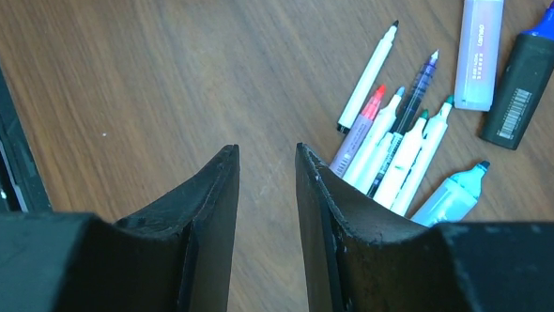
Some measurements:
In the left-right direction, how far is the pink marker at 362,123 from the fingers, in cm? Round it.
7 centimeters right
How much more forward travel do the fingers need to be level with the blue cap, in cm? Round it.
11 centimeters
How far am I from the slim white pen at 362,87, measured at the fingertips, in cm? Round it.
13 centimeters
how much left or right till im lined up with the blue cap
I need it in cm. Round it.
18 centimeters right
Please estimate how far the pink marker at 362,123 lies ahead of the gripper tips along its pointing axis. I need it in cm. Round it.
7 centimeters
